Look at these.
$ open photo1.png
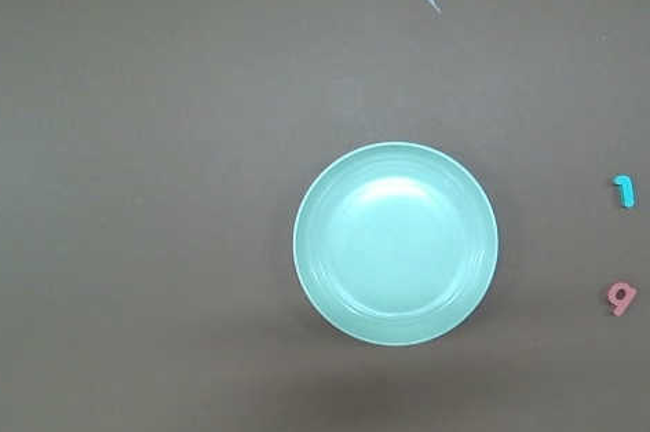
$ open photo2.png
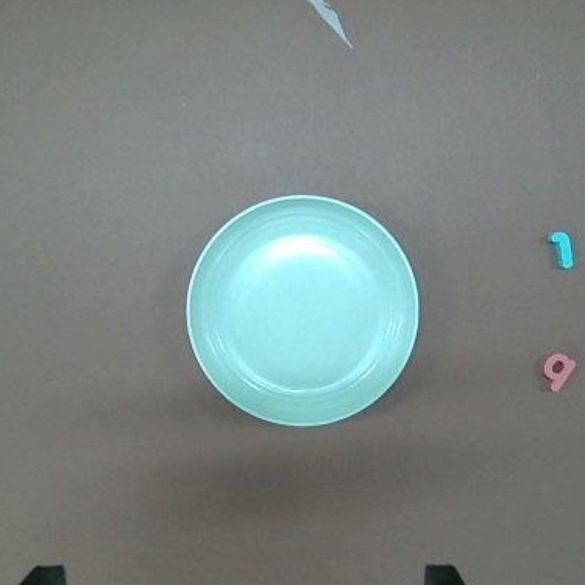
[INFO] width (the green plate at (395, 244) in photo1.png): 8 inches.
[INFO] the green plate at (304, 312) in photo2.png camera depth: 21 inches.
